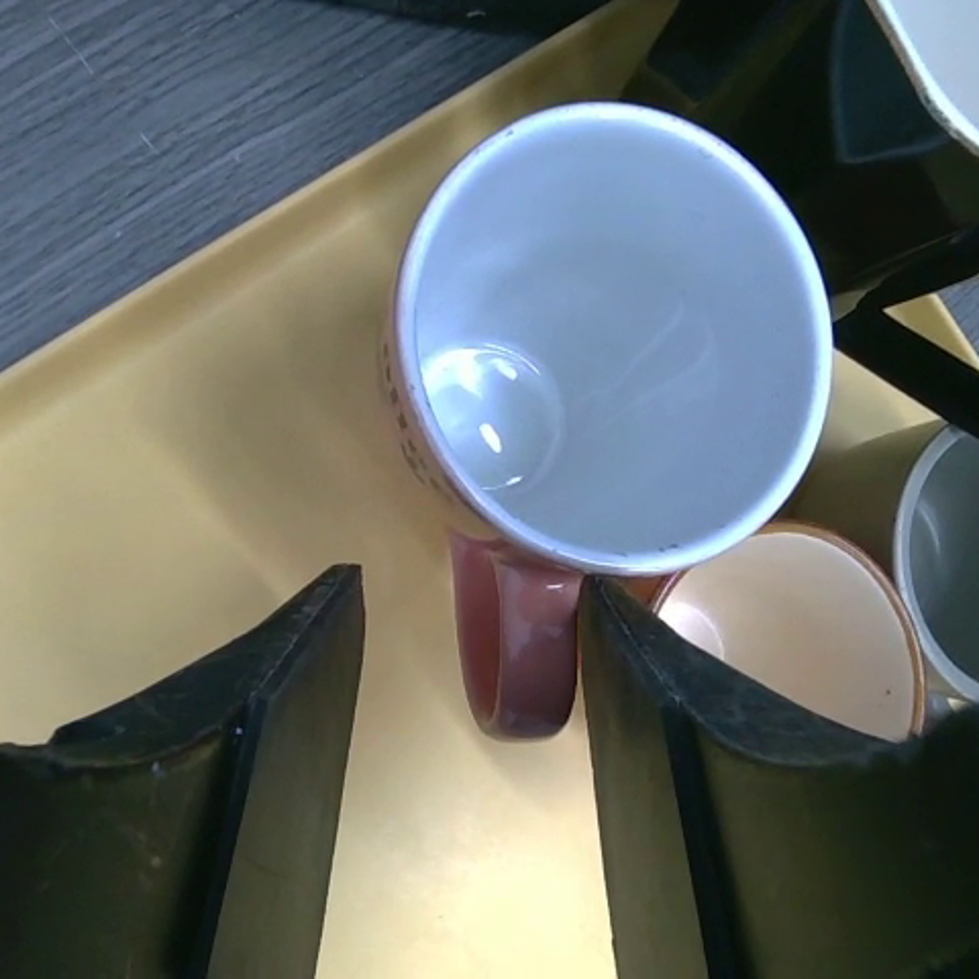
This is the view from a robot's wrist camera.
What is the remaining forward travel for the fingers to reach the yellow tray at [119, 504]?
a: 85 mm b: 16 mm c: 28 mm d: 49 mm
c
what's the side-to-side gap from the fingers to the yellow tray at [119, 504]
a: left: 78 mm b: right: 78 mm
a
